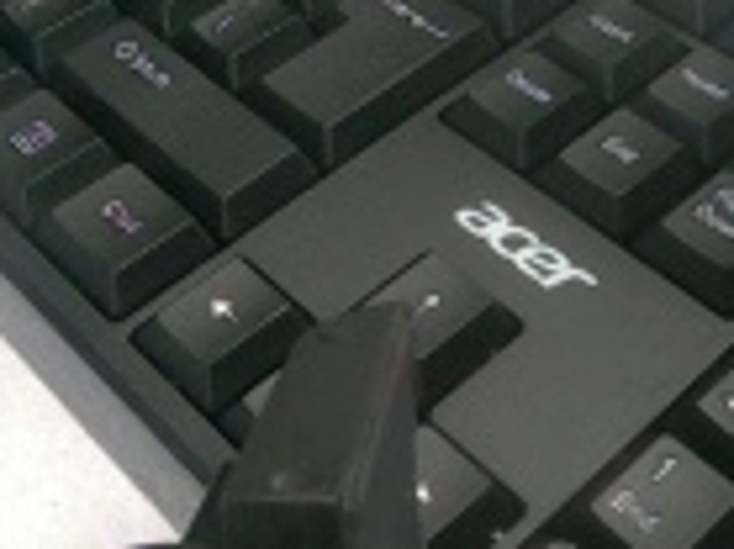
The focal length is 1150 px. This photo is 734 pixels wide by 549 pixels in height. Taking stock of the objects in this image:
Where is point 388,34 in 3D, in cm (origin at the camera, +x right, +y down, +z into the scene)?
(0.4, -3.8, 18.5)

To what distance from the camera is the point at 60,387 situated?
17.0 centimetres

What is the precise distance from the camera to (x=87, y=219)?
16.8 cm

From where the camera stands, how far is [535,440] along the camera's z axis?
5.47 inches

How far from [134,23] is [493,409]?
9.5 centimetres

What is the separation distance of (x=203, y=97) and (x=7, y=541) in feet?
0.232

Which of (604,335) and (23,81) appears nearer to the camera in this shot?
(604,335)

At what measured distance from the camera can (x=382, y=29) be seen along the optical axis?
7.33 inches

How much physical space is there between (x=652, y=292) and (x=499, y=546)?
0.137ft

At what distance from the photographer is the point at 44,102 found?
0.186m

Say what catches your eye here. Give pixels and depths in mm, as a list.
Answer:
- black plastic full-size keyboard [504, 97]: 172 mm

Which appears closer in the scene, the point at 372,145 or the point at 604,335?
the point at 604,335

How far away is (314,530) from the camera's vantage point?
71mm

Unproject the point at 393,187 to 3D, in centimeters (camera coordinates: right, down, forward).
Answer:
(0.4, -1.3, 16.9)

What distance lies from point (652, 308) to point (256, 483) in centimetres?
8.7

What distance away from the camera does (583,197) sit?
161 mm

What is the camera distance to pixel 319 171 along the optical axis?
0.575ft
